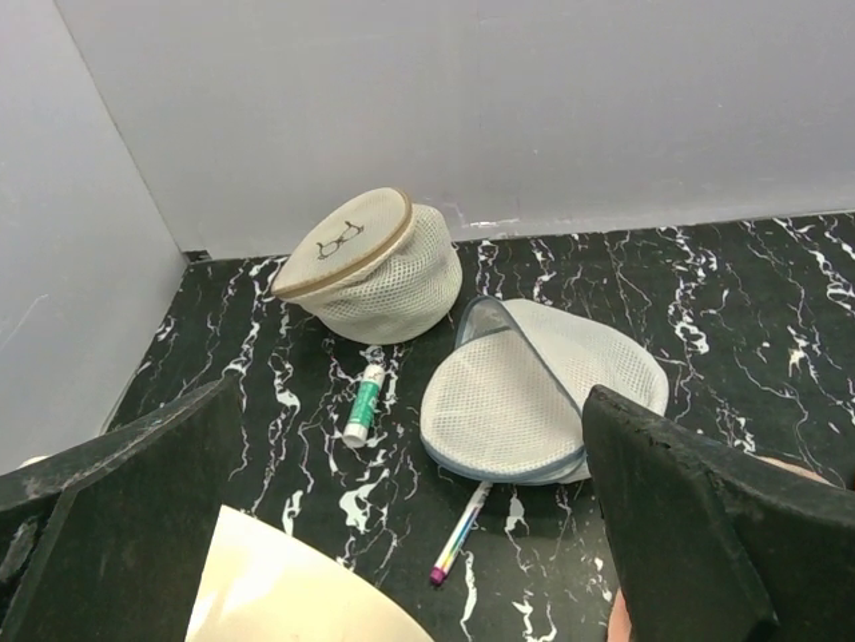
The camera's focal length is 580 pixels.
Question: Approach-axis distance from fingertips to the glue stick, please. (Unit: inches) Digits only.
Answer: 8.9

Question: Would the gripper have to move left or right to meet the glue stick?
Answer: left

